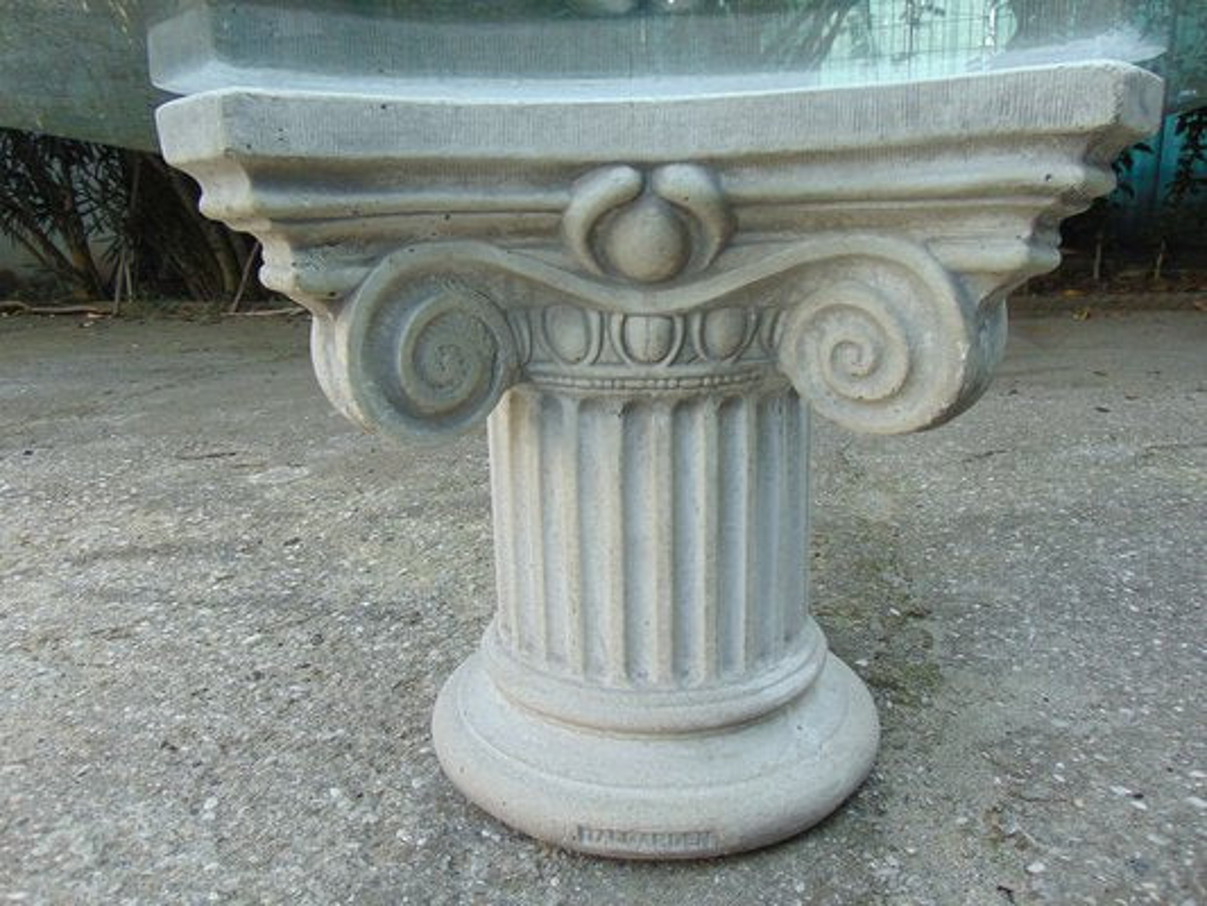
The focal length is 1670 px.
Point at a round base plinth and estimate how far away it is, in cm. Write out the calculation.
Location: (660, 768)
Edge pixels: (442, 764), (868, 768)
Size in pixels = √((868 − 442)² + (768 − 764)²) = 426 px
Physical size ≈ 39.9 cm
Distance from the camera = focal length × physical size / size in pixels = 1670 × 39.9 / 426 = 156.4 cm
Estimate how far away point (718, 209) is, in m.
1.382
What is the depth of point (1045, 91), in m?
1.278
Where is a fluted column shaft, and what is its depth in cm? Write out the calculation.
Location: (651, 553)
Edge pixels: (646, 395), (660, 725)
Size in pixels = √((660 − 646)² + (725 − 395)²) = 330 px
Physical size ≈ 31.1 cm
Distance from the camera = focal length × physical size / size in pixels = 1670 × 31.1 / 330 = 157.4 cm
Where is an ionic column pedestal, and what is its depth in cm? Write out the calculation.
Location: (655, 374)
Edge pixels: (641, 857), (662, 82)
Size in pixels = √((662 − 641)² + (857 − 82)²) = 775 px
Physical size ≈ 67.1 cm
Distance from the camera = focal length × physical size / size in pixels = 1670 × 67.1 / 775 = 144.6 cm
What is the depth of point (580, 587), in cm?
157.6
